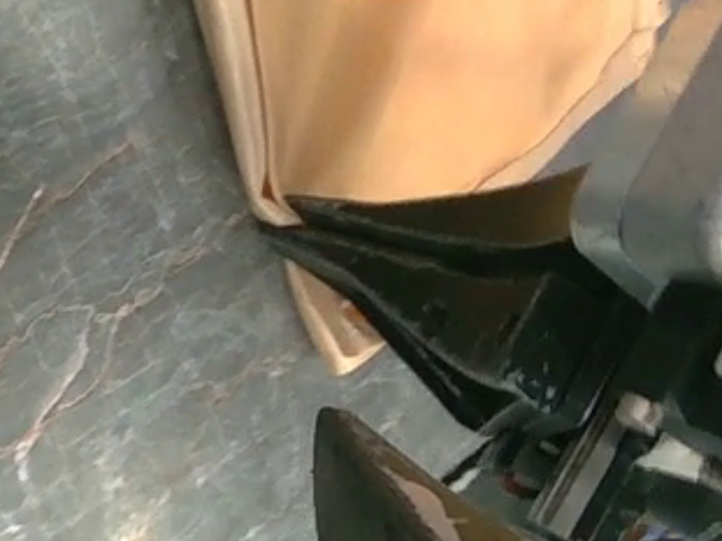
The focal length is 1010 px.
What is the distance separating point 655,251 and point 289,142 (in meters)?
0.15

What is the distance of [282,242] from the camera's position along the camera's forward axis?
273 mm

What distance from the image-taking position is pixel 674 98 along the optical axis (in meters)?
0.15

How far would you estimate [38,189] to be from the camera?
0.726ft

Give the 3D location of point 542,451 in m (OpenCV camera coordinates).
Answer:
(0.036, 0.038, 0.220)

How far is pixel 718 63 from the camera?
0.475ft

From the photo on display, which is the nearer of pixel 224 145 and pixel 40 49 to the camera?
pixel 40 49

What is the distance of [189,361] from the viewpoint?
27.5cm

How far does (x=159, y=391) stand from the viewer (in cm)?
26.7

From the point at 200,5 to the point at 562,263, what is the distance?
0.11 m

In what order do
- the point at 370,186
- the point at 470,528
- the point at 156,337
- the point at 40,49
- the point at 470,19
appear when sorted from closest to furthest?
the point at 470,528 → the point at 40,49 → the point at 156,337 → the point at 370,186 → the point at 470,19

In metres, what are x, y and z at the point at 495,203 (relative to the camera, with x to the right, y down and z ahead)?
(0.028, -0.014, 0.229)

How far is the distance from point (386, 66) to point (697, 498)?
0.521 feet

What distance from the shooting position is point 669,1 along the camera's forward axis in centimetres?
46.3

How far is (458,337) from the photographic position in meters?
0.21

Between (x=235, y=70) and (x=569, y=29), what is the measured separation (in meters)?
0.18

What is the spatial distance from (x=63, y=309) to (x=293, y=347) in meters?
0.09

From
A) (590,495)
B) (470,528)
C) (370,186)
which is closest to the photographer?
(470,528)

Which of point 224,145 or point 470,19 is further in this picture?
point 470,19

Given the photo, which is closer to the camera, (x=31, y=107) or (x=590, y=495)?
(x=590, y=495)

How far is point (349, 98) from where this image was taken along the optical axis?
301 millimetres

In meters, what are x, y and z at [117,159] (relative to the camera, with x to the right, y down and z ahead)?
(-0.059, -0.027, 0.239)

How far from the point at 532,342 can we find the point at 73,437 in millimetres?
121
